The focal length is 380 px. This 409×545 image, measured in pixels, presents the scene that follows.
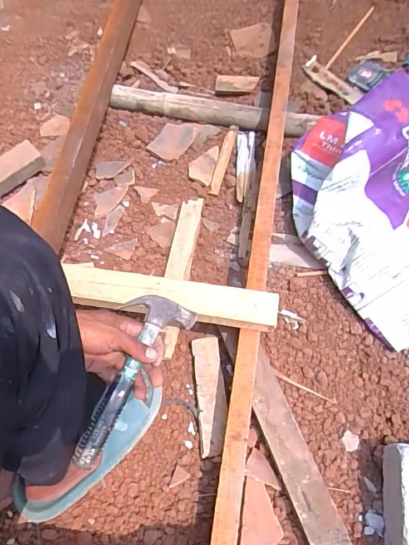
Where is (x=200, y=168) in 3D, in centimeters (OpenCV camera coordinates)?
(-1.1, -23.0, 90.3)

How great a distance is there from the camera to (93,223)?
0.830m

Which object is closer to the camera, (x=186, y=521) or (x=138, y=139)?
(x=186, y=521)

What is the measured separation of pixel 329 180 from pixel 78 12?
916mm

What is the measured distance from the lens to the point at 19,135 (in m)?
0.948

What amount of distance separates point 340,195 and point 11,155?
0.710 m

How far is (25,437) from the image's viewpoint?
315 mm

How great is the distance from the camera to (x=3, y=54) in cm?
111.0

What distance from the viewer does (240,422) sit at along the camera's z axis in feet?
1.767

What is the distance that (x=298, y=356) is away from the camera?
0.691 metres

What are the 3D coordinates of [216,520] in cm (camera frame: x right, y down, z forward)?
(1.6, 33.1, 47.9)

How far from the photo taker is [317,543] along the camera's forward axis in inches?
19.71

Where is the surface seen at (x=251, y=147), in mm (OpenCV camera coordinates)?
(104, -272, 903)

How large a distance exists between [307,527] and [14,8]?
145.2 centimetres

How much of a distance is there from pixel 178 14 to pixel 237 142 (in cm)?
48.8

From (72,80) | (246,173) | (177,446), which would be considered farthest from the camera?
(72,80)

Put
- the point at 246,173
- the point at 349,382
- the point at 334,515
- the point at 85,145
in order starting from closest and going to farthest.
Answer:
1. the point at 334,515
2. the point at 349,382
3. the point at 85,145
4. the point at 246,173

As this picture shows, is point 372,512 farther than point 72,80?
No

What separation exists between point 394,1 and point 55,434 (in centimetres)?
129.4

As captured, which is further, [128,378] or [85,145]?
[85,145]

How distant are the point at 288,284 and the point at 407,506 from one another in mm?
411

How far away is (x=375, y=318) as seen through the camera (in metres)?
0.694

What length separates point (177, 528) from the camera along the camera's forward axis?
54.2 centimetres
